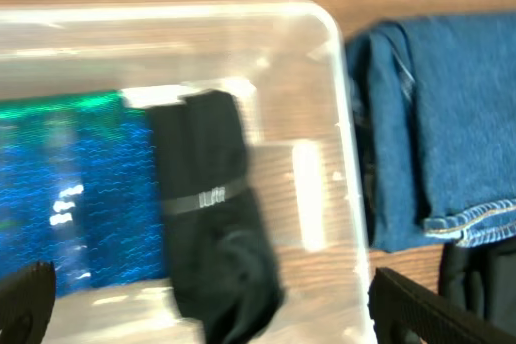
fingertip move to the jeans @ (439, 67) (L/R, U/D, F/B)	24.0 cm to the right, 1.6 cm up, 27.9 cm forward
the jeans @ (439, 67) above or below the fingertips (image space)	above
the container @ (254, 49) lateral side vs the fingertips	right
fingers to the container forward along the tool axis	20.7 cm
